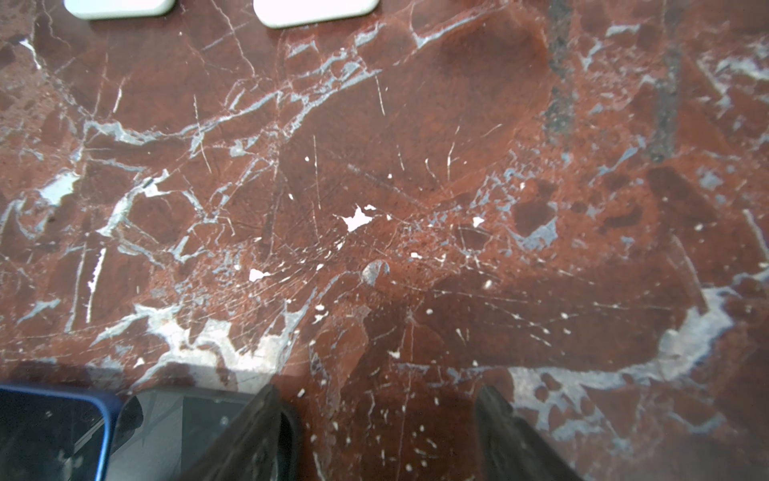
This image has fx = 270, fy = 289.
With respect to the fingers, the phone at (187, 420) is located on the left.
